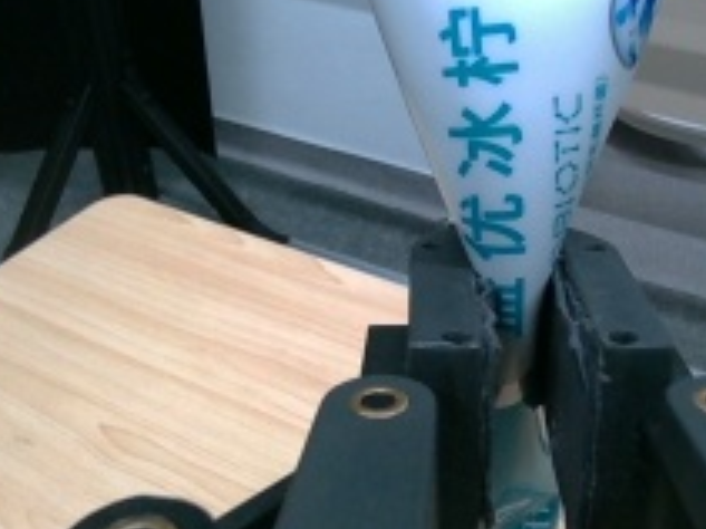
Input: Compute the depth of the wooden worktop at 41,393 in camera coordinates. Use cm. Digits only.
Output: 43.4
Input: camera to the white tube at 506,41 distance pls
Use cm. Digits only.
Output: 7.1
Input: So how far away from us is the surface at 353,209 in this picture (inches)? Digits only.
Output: 61.5
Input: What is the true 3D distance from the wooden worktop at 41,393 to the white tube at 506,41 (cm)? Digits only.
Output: 41.9
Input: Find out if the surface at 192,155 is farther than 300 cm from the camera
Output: no
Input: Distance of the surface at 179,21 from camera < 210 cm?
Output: yes
